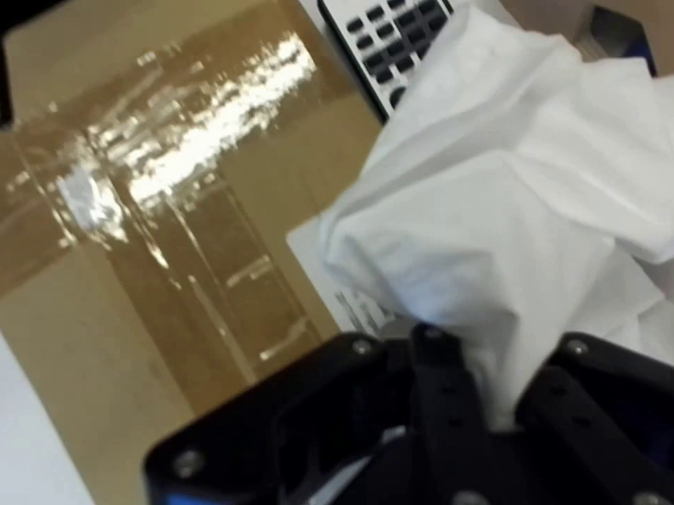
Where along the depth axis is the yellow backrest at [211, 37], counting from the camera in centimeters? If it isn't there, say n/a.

n/a

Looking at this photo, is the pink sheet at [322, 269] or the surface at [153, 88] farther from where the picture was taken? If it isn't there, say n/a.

n/a

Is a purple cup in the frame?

no

